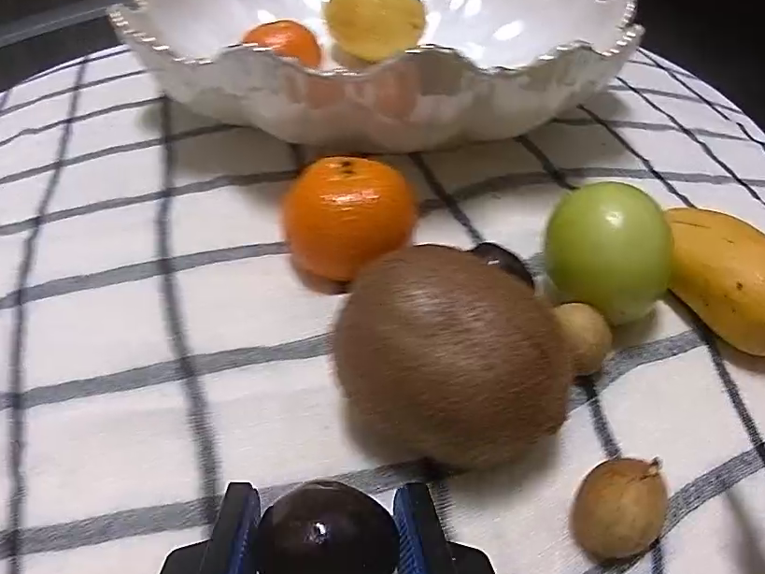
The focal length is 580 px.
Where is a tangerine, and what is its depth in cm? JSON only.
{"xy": [349, 217], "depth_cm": 18.4}
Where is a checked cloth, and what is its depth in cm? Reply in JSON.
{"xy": [7, 327], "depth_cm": 19.8}
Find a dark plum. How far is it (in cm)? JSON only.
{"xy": [326, 539], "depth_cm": 10.0}
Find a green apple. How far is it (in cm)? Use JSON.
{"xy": [609, 250], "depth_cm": 16.3}
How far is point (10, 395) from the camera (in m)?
0.177
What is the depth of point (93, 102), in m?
0.321
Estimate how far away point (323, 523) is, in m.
0.102
